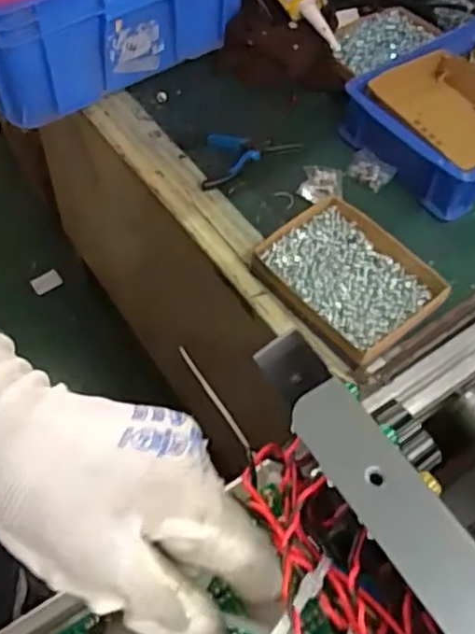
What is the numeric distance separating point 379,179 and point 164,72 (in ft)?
1.185

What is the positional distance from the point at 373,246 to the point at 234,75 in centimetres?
36.3

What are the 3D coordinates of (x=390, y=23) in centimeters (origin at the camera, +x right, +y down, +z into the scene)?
(23.4, -45.2, 96.5)

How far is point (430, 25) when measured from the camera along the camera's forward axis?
96.3 cm

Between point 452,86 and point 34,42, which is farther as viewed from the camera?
point 452,86

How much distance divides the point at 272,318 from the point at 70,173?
565mm

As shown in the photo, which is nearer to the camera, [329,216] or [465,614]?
[465,614]

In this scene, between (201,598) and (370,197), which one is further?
(370,197)

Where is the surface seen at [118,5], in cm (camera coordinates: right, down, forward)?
(-15.5, -41.0, 77.9)

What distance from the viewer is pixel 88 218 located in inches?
47.05

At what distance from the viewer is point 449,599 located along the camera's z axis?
0.214 meters

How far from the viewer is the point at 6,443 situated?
22.7 centimetres

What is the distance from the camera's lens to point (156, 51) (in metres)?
0.902

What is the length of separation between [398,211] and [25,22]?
519mm

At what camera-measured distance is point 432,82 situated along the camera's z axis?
2.880 ft

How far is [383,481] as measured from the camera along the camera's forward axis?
0.226 meters

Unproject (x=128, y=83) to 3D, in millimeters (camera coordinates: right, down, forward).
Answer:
(-162, -351, 908)

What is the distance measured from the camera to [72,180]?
44.50 inches

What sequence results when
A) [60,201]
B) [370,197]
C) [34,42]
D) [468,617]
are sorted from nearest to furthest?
[468,617] < [34,42] < [370,197] < [60,201]

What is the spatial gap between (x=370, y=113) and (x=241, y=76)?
0.749 ft

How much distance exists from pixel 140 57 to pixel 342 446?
80.2 cm

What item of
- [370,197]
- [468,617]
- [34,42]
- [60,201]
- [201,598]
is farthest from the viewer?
[60,201]

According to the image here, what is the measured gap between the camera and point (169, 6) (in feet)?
2.743
